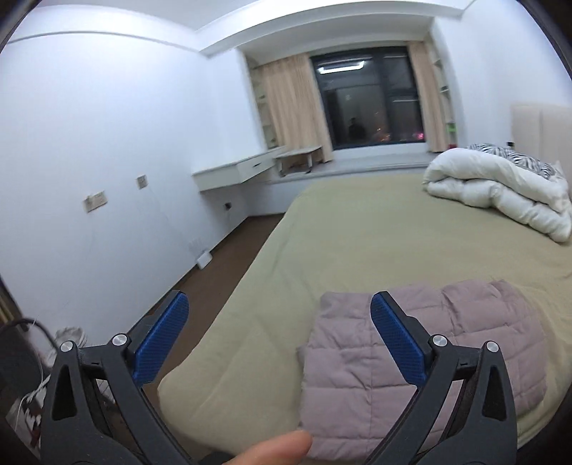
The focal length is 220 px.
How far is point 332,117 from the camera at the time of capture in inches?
110.33

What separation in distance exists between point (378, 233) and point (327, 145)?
2.209 meters

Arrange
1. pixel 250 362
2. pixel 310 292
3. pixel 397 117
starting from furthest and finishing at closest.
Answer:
pixel 397 117 → pixel 310 292 → pixel 250 362

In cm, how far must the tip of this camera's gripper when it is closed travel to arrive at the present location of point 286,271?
72.4

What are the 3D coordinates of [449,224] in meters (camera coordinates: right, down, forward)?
(0.779, -0.039, 0.791)

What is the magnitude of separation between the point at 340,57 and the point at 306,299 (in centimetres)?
326.2

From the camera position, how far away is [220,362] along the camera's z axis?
509 millimetres

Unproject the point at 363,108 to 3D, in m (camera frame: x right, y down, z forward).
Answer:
(1.174, -1.743, 2.582)

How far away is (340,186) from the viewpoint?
67.23 inches

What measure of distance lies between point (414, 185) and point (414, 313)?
1.218 metres

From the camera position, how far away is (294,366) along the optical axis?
45.6cm

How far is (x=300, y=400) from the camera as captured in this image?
0.363 meters

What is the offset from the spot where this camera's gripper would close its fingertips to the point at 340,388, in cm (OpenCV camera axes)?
(12.8, 29.1, 23.2)

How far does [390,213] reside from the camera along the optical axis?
1.058m

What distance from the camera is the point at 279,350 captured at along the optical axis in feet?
1.685

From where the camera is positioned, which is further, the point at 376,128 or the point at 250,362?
the point at 376,128

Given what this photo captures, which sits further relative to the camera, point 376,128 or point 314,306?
point 376,128

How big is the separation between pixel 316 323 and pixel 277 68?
318.1cm

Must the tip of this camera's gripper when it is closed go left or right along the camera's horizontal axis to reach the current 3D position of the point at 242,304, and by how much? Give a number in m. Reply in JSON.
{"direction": "left", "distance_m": 0.125}

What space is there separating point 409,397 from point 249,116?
2.645 metres

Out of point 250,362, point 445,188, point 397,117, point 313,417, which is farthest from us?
point 397,117

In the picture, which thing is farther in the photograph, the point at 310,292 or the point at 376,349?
the point at 310,292

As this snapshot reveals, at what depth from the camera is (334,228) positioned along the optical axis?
3.554ft

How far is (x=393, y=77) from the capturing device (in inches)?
86.50

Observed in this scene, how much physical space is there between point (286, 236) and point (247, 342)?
25.99 inches

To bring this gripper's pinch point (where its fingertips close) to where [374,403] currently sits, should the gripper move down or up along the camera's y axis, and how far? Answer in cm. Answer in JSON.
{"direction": "down", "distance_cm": 29.2}

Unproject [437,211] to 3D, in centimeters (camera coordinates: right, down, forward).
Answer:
(82.4, -11.2, 93.2)
